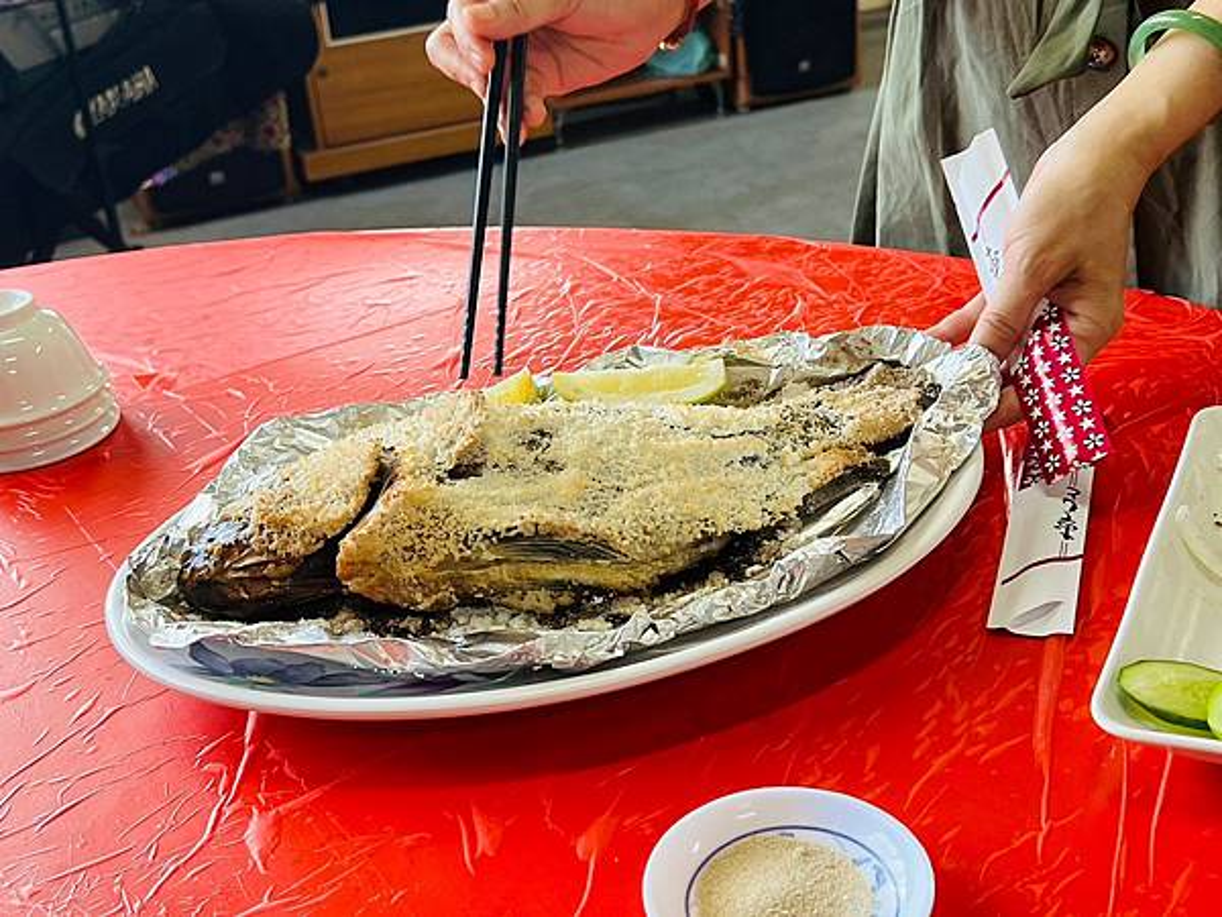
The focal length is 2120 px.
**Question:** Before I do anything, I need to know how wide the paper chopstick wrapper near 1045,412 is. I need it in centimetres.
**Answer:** 3.1

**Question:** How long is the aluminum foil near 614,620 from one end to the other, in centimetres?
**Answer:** 33.9

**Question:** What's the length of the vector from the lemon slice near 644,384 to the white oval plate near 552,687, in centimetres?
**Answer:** 23.2

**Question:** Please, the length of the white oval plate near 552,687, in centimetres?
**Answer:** 32.5

